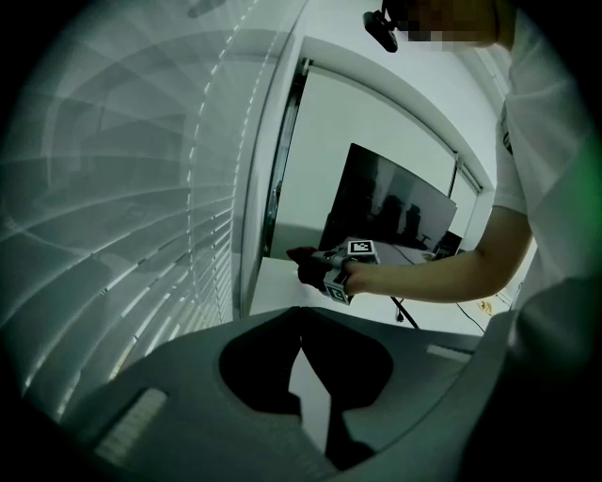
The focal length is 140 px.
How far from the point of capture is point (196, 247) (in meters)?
0.153

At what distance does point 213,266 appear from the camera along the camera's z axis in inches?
8.65

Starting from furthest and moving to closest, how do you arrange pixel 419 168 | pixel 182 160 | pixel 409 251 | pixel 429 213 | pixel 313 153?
pixel 419 168 > pixel 313 153 > pixel 409 251 > pixel 429 213 > pixel 182 160

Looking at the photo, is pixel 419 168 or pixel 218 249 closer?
pixel 218 249

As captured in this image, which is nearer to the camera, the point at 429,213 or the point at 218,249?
the point at 218,249

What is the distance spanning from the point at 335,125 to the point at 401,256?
67.8 cm

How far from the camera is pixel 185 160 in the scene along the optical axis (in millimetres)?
95

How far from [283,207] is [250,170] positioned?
0.445 m

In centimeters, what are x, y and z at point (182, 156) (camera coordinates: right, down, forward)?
(-10.0, -6.9, 9.0)

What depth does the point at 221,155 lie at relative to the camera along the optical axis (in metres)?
0.167

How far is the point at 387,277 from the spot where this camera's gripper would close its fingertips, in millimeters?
219

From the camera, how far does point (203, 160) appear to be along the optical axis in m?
0.126

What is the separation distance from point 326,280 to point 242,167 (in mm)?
301

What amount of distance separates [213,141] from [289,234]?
63.3cm

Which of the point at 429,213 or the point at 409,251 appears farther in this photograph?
the point at 409,251

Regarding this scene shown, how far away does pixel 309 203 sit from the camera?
71.0 centimetres

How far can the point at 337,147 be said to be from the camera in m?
0.620

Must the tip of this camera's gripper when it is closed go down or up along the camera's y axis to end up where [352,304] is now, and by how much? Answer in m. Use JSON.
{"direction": "down", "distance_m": 0.177}

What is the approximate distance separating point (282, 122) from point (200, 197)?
0.758 metres

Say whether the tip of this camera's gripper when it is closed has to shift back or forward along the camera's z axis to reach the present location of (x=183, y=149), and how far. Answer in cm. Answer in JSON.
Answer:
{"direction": "back", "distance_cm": 2.3}

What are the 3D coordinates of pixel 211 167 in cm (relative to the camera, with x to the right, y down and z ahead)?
(-11.1, -8.9, 14.8)

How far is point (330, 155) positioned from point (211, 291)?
0.718 metres

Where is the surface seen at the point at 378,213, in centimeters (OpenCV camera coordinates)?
(24.8, -8.1, 41.7)

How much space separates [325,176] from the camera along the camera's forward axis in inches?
26.37

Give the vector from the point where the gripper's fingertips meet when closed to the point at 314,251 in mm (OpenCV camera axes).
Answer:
(35, -12, 325)

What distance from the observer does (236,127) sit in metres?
0.183

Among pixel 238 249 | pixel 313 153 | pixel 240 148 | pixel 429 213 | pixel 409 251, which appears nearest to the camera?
pixel 240 148
